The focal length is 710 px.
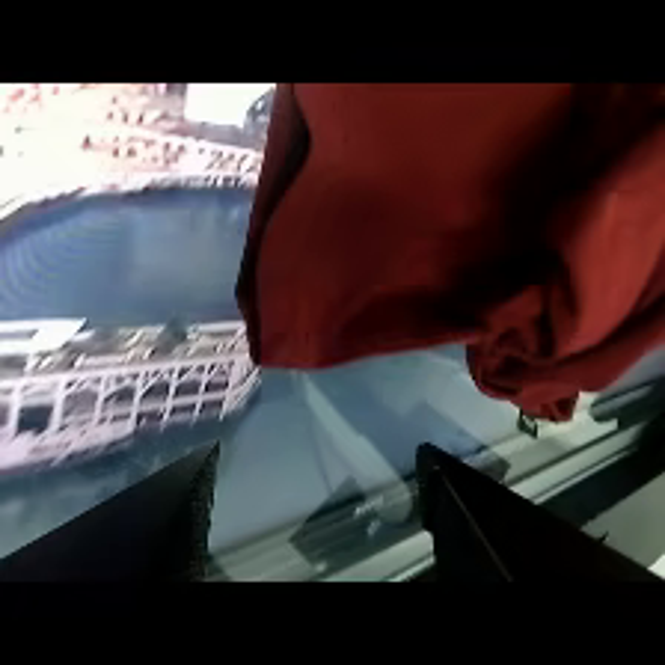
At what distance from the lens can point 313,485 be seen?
0.339 m

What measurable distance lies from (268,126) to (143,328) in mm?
69

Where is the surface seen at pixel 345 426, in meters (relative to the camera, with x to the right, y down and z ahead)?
(0.017, 0.038, 0.329)

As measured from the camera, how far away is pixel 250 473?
0.974 ft

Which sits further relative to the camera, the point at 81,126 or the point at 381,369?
the point at 381,369

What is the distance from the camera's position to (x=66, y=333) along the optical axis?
0.193 m

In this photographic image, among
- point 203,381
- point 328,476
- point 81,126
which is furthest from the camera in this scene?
point 328,476

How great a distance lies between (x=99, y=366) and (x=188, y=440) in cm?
5.8

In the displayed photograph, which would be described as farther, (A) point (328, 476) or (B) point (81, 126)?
(A) point (328, 476)

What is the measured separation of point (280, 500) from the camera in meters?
0.326

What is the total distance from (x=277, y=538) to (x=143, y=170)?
0.707 ft

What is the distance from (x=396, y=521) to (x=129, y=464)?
230 millimetres

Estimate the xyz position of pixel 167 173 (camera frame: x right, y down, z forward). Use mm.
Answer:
(-37, -45, 187)

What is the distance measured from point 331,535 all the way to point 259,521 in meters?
0.072

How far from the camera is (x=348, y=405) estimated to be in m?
0.321

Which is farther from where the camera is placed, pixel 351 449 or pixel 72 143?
pixel 351 449

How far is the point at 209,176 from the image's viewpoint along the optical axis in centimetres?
19.7

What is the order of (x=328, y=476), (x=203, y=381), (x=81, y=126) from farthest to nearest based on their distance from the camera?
(x=328, y=476)
(x=203, y=381)
(x=81, y=126)

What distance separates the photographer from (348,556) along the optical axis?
398mm

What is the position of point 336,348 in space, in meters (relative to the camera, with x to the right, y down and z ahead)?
(0.010, 0.002, 0.275)

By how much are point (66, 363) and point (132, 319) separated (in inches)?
0.86

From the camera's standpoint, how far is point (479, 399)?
41.7cm

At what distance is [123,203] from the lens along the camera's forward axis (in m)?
0.183
